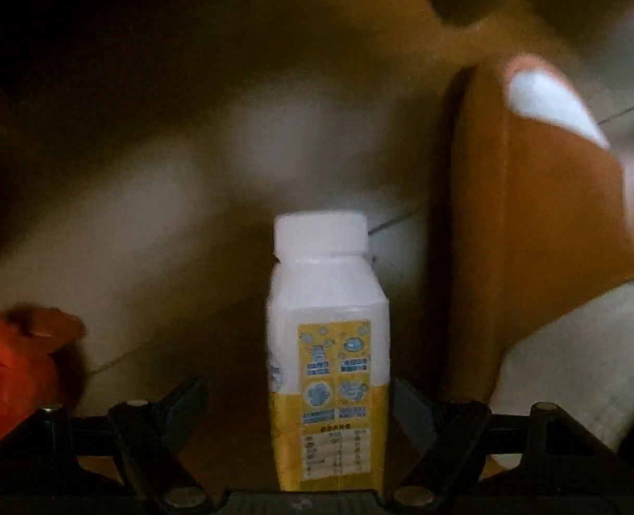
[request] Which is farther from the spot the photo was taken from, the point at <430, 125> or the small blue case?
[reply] Not in view.
[request] Where in the image can you see the yellow label?
[reply] <328, 353>
